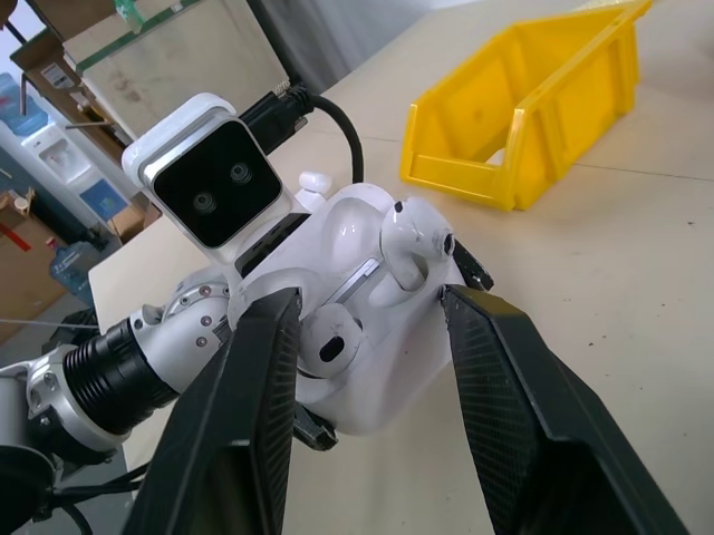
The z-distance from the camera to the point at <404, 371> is 0.117m.
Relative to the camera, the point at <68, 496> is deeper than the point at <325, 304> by 0.125m.
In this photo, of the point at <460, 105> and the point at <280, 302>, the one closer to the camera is the point at <280, 302>.
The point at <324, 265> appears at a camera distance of 0.121m.
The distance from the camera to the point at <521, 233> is 0.327m.
